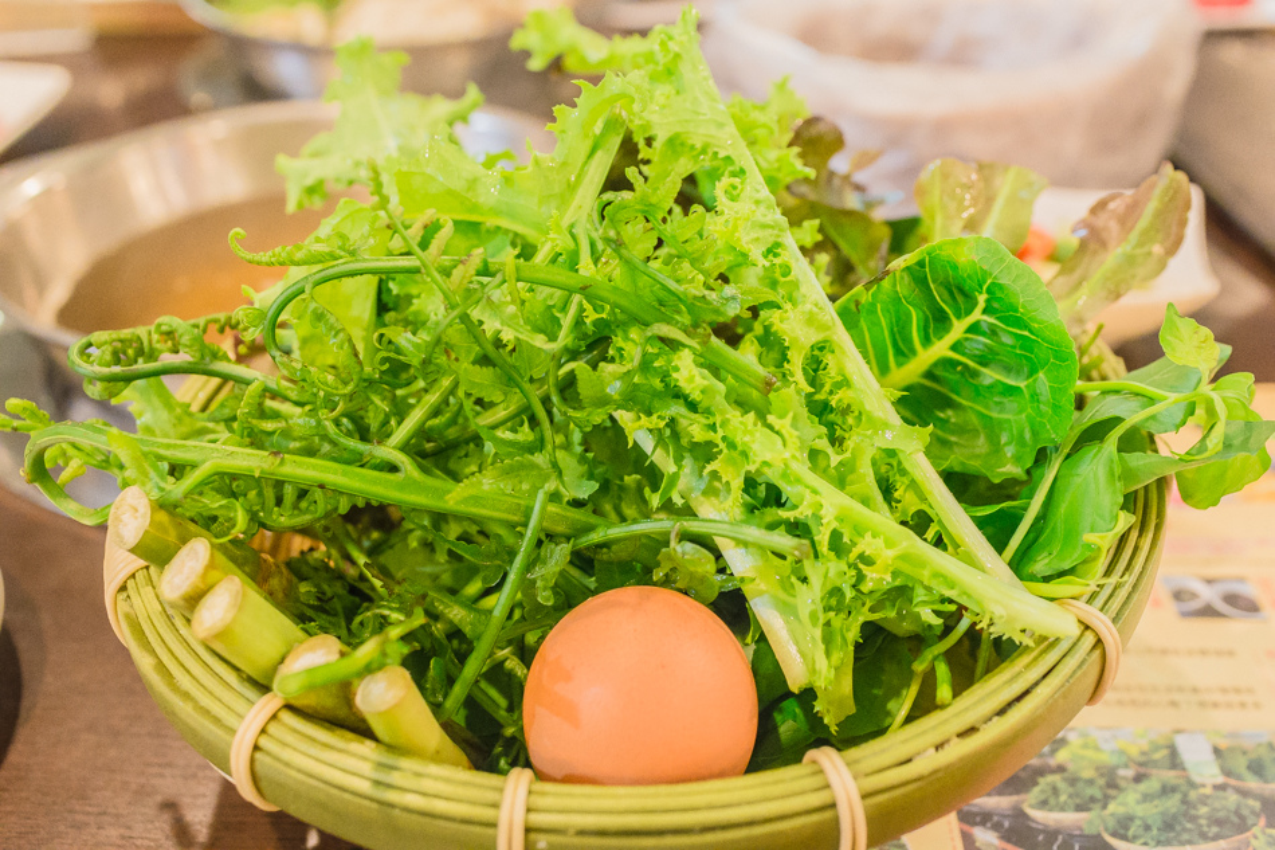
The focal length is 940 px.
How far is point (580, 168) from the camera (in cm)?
20.7
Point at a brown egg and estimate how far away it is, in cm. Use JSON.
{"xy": [639, 694], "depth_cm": 16.9}
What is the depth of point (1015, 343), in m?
0.197
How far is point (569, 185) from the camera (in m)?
0.209
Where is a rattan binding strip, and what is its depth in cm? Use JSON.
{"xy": [248, 745], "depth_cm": 15.7}
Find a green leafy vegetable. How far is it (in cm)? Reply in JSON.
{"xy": [969, 353], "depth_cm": 20.9}
